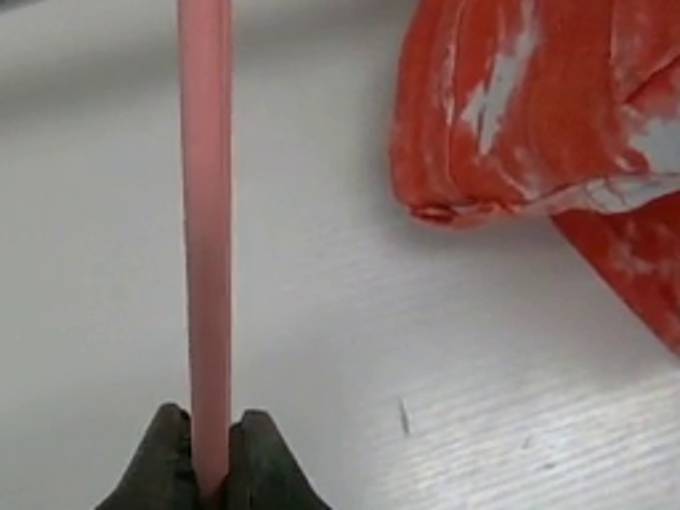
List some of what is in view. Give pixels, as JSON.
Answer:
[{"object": "hanger", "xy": [205, 25]}]

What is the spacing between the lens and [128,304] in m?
0.417

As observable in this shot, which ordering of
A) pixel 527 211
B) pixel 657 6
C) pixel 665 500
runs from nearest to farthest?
pixel 657 6 < pixel 527 211 < pixel 665 500

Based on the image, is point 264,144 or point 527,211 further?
point 264,144

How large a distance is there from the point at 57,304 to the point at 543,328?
0.193 m

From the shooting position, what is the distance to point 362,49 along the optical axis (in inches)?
17.19

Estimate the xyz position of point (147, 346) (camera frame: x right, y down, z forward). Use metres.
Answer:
(-0.078, 0.037, 0.414)

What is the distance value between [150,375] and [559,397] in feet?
0.523

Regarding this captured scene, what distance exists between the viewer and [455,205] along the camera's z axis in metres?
0.356

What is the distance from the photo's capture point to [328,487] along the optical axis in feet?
1.328

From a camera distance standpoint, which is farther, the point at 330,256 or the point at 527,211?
the point at 330,256

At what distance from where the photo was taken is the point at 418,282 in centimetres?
41.9

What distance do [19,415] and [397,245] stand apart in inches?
6.53

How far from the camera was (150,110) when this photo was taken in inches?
16.99

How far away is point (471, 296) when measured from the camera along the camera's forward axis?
0.418 m

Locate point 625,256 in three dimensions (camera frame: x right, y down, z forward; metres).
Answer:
(0.107, 0.001, 0.409)

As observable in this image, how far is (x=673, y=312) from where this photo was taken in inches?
15.68

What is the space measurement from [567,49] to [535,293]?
145 mm
